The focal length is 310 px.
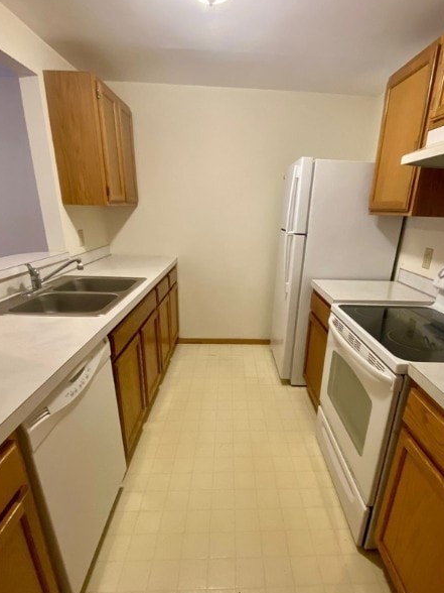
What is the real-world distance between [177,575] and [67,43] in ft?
9.65

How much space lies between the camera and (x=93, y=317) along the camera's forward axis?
54.6 inches

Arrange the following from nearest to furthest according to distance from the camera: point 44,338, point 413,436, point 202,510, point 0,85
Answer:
1. point 413,436
2. point 44,338
3. point 202,510
4. point 0,85

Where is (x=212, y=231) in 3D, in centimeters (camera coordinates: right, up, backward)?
(-7, 59, -305)

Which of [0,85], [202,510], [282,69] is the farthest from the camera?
[0,85]

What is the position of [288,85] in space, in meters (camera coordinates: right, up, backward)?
(0.54, 1.65, -2.62)

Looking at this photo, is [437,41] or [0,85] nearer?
[437,41]

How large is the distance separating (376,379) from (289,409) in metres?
1.21

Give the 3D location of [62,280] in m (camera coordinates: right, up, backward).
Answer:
(-0.99, 0.08, -2.06)

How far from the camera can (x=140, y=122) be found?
2859 millimetres

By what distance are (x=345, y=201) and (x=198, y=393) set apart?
5.76 ft

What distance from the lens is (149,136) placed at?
2.88 m

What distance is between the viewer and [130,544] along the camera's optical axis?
51.1 inches

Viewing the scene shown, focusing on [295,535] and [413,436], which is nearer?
[413,436]

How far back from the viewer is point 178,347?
325 centimetres

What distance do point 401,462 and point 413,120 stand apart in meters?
1.66

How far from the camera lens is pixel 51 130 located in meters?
2.19

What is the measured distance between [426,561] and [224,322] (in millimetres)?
2550

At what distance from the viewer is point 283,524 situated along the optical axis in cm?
135

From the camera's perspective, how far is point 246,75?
2.48m

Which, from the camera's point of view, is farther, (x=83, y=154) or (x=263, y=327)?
(x=263, y=327)

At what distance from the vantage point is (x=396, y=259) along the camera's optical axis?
222 centimetres

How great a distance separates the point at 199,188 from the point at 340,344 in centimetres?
207
